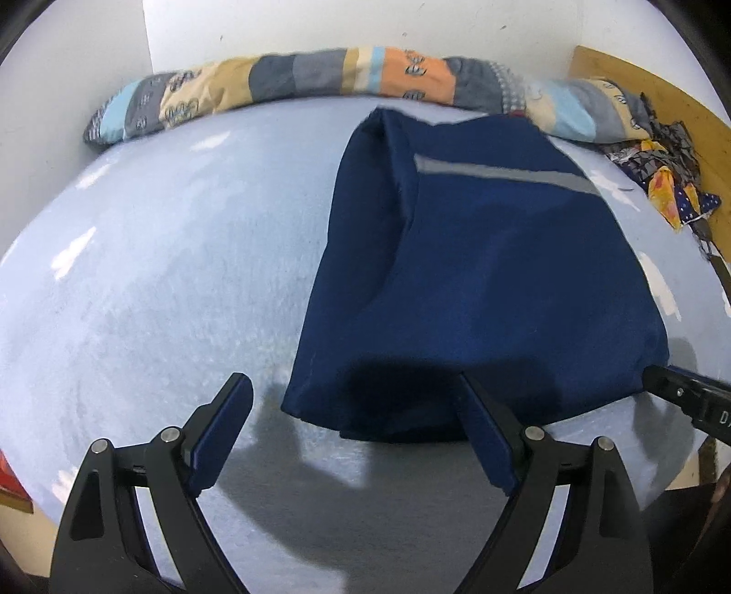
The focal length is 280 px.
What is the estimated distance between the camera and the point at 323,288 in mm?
119

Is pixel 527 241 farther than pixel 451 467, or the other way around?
pixel 527 241

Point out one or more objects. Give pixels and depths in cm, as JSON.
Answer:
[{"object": "patchwork quilt", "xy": [293, 82], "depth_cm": 47.7}, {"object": "blue bed", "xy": [160, 283], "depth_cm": 16.7}, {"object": "folded navy garment", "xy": [480, 283], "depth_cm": 12.1}]

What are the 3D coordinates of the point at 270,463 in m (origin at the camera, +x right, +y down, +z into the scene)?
(-0.036, 0.072, 0.104)

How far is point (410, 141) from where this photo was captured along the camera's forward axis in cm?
19.5

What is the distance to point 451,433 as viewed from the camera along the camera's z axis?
0.343ft

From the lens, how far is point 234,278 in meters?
0.170

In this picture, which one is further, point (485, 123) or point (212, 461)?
point (485, 123)

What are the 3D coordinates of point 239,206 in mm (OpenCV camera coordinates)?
(-101, -82, 225)

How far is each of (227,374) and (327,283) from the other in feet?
0.229

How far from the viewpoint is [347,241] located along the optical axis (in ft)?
0.433

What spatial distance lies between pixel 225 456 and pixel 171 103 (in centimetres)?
78.7

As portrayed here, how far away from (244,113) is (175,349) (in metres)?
0.577

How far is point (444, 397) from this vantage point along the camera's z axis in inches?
3.97

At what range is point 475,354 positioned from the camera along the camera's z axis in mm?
103

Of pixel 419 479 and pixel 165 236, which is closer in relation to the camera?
pixel 419 479

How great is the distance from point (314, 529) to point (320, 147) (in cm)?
36.1

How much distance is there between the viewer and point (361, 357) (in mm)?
98
